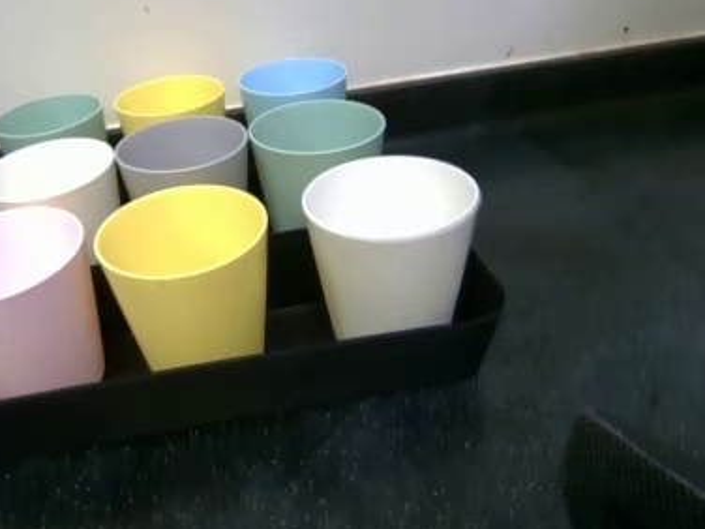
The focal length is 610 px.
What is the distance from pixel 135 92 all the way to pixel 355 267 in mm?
242

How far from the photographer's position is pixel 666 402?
0.958ft

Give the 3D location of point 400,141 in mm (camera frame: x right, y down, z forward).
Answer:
(37, -100, 507)

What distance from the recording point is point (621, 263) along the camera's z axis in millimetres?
379

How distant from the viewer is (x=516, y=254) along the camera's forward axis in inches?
15.21

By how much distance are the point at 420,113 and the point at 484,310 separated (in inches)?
9.97

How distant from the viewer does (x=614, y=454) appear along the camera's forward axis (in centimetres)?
9.1

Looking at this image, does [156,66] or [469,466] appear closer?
[469,466]

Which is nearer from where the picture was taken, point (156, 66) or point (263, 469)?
point (263, 469)

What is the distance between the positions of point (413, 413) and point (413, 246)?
8.3cm

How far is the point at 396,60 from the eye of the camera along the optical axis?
0.492 m

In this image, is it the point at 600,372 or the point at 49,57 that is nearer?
the point at 600,372

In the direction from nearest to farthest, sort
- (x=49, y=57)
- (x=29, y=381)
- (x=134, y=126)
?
(x=29, y=381) → (x=134, y=126) → (x=49, y=57)

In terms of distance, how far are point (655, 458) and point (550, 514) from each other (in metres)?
0.174

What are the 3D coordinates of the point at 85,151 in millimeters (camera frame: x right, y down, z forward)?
(-151, -64, 323)

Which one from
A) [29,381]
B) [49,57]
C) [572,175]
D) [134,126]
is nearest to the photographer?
[29,381]

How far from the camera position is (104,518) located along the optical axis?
0.769 feet

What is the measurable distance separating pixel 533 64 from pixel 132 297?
1.366ft

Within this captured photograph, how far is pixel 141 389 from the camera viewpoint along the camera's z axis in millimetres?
250

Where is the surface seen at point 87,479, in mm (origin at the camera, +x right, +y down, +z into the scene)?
(-114, 94, 249)

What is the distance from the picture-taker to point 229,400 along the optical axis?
0.882 ft

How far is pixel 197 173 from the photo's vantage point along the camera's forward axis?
0.303m

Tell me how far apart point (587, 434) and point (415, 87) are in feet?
1.411
